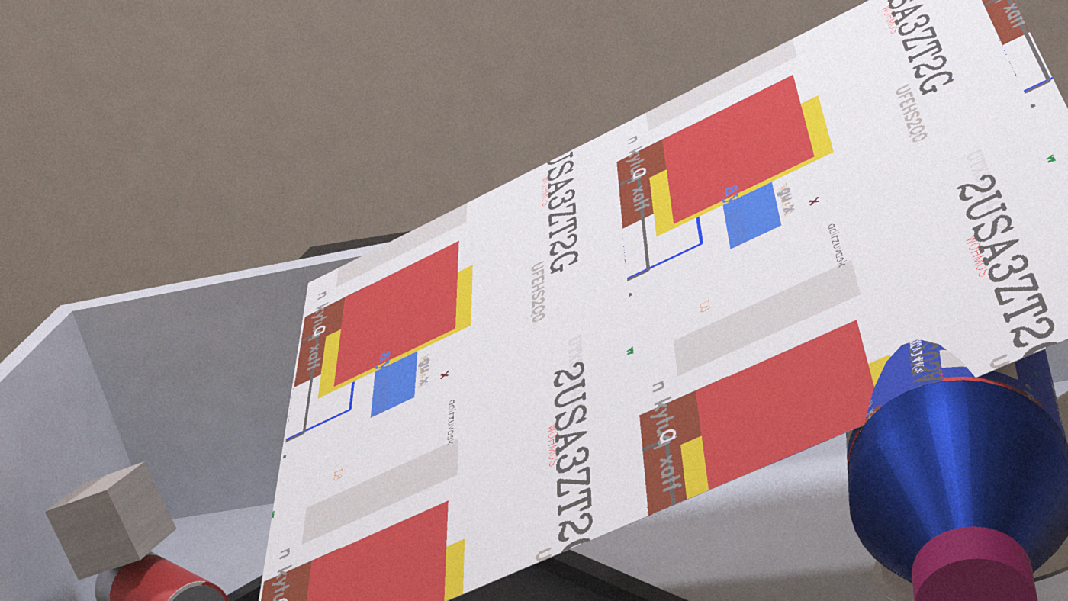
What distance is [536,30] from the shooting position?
10.179ft

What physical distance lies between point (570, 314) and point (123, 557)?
0.801ft

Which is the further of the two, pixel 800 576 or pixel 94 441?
pixel 94 441

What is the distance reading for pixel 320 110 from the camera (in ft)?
10.774

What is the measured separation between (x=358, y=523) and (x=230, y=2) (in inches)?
110.12

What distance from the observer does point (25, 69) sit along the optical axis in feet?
11.203

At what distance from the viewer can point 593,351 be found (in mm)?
562

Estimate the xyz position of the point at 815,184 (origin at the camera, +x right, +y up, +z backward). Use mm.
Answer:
(93, 38, -562)

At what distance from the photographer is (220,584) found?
2.518 ft

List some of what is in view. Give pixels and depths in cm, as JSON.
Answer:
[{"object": "cube", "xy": [110, 521], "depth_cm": 70.5}]

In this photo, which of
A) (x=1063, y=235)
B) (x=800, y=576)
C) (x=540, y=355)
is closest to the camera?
(x=1063, y=235)

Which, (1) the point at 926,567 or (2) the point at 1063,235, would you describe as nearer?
(1) the point at 926,567

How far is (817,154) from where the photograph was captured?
57.4 centimetres

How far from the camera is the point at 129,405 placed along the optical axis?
823 mm

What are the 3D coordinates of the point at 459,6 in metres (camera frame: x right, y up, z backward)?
(-0.137, 0.540, -3.121)

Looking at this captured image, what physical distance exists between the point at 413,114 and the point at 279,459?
2.455m

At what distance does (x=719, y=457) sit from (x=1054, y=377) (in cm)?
30.2

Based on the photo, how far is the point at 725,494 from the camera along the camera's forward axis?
0.725 metres
